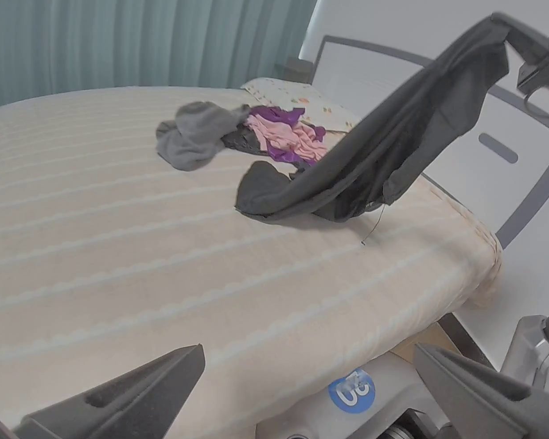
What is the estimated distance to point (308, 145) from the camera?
0.658m

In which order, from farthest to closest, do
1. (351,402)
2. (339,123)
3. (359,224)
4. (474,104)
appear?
(339,123) > (359,224) > (351,402) > (474,104)

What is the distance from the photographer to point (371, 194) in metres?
0.355

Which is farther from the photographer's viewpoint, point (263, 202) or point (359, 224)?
point (359, 224)

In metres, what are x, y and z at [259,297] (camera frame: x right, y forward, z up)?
(-0.021, 0.301, -0.105)

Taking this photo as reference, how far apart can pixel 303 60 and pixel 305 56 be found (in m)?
0.076

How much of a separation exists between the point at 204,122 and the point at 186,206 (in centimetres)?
22.6

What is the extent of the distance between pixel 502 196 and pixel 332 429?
808 millimetres

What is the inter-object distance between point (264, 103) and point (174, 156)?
29.95 inches

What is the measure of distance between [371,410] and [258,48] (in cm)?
201.6

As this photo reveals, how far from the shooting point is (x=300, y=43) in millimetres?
1536

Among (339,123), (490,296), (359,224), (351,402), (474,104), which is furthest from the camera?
(339,123)

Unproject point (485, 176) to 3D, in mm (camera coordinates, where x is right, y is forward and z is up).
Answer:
(692, 565, 161)

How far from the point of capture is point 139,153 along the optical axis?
523 mm

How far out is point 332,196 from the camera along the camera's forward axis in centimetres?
34.9

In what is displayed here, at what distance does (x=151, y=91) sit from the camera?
1016mm

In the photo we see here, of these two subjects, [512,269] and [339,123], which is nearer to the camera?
[512,269]

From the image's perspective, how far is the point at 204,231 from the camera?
375mm

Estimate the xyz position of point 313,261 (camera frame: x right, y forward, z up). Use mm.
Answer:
(64, 368, -69)

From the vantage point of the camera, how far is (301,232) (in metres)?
0.419

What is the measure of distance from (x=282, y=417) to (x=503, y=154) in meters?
0.926

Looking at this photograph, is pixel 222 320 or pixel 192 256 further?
pixel 192 256

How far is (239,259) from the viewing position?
0.345 metres
